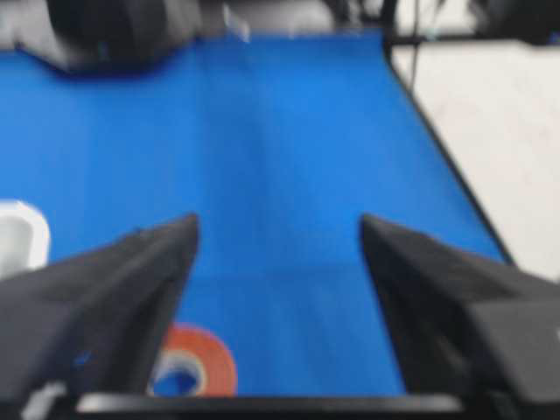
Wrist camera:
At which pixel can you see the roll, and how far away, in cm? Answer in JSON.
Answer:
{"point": [213, 360], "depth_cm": 34.8}
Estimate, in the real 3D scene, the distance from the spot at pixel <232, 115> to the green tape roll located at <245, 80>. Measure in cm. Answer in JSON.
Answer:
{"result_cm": null}
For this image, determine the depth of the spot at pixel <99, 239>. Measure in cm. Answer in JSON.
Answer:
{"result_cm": 43.7}
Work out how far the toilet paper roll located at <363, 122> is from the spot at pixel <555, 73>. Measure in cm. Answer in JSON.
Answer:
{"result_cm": null}
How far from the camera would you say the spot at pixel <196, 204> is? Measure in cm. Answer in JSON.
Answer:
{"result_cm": 47.0}
